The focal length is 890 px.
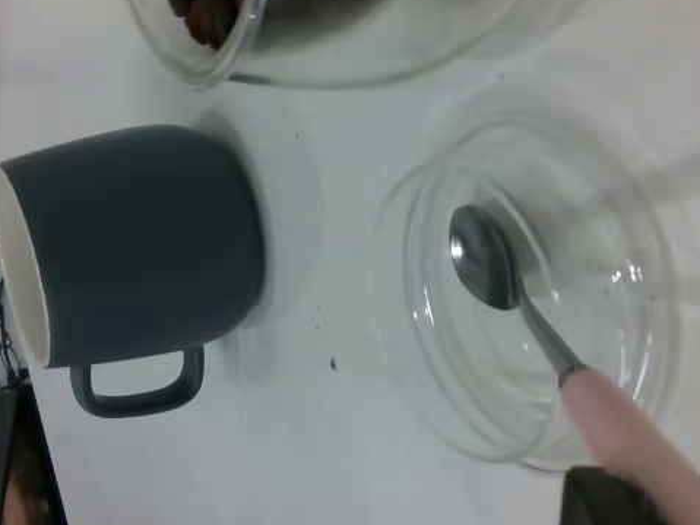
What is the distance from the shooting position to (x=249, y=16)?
0.160 meters

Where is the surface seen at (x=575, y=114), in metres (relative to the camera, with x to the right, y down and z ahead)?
(0.050, -0.033, 0.204)

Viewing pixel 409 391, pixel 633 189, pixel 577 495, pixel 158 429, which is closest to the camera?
pixel 577 495

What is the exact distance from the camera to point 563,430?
227mm

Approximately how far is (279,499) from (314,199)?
15.6 centimetres

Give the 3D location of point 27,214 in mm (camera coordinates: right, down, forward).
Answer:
(-113, -17, 308)

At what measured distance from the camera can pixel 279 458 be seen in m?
0.389

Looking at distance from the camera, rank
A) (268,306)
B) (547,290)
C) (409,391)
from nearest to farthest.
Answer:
1. (547,290)
2. (409,391)
3. (268,306)

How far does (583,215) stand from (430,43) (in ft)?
0.221

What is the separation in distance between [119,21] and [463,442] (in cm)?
29.6

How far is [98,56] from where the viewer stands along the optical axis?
492mm

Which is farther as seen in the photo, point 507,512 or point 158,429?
point 158,429

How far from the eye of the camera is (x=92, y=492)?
0.761 metres

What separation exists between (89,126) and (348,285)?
293 millimetres

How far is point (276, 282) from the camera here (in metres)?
0.355

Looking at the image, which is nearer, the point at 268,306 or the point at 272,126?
the point at 272,126

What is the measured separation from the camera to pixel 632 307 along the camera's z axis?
201 mm

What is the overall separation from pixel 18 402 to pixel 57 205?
1150 mm

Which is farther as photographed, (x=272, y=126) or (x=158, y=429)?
(x=158, y=429)

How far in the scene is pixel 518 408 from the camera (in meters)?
0.241

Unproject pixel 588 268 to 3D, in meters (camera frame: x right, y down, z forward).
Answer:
(0.055, 0.001, 0.210)

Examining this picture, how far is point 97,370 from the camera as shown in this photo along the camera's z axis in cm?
65.5

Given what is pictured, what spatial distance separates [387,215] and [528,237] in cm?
6.2
